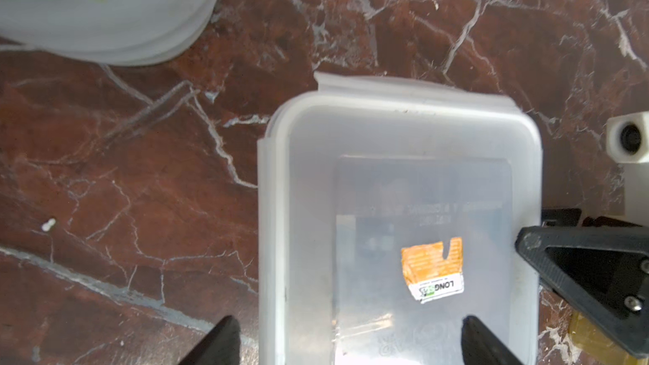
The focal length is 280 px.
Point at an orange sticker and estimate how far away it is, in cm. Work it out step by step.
Pixel: (431, 266)
Endpoints: (429, 243), (440, 297)
Size in the image = √((440 − 429)² + (297 − 243)²) = 55 px
Actual size ≈ 3.2 cm
Depth = focal length × actual size / size in the image = 280 × 3.2 / 55 = 16.3 cm
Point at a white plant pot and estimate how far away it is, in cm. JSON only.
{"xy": [97, 10], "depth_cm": 8.3}
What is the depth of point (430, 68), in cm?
24.7
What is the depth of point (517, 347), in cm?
18.6
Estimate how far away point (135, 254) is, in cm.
17.4
